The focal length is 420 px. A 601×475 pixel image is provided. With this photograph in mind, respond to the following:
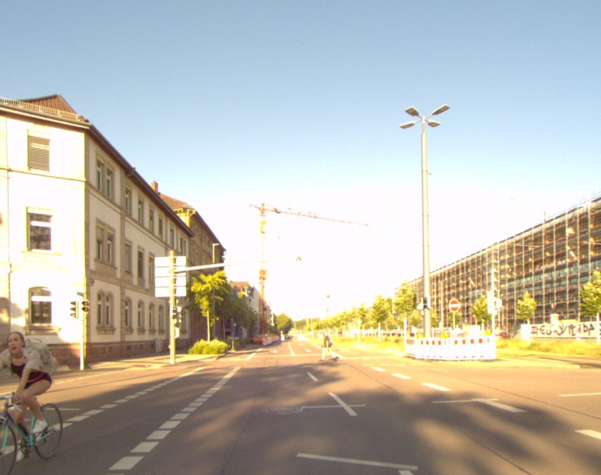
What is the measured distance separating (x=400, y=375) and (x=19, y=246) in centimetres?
1819

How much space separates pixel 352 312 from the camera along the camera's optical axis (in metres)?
62.8

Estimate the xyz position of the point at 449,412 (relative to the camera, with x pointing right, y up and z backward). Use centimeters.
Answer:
(285, -334, -763)

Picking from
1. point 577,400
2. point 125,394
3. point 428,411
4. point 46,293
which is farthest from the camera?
point 46,293

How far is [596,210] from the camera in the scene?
63219 mm

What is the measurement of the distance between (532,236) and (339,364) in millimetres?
71299

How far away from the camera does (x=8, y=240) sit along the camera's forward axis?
1952 centimetres

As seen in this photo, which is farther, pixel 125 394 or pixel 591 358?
pixel 591 358

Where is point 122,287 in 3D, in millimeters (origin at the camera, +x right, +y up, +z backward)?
(-11019, -3126, -25406)

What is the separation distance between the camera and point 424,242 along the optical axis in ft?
71.3

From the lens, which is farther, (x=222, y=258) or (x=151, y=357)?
(x=222, y=258)

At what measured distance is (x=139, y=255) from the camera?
29591 millimetres

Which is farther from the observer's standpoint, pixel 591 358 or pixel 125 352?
pixel 125 352

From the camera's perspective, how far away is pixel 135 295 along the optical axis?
28031 millimetres

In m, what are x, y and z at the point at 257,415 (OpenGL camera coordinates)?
(-0.87, -3.49, -7.72)

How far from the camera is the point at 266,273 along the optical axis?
263 feet

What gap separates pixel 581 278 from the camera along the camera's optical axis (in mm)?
66657

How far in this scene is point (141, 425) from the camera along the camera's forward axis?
689cm

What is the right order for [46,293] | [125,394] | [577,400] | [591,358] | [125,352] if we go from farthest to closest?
[125,352]
[591,358]
[46,293]
[125,394]
[577,400]

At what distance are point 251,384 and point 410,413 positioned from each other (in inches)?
260

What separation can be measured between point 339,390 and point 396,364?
9.10 metres

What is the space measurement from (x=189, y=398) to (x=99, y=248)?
16.2 meters

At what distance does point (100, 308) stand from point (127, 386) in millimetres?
11883
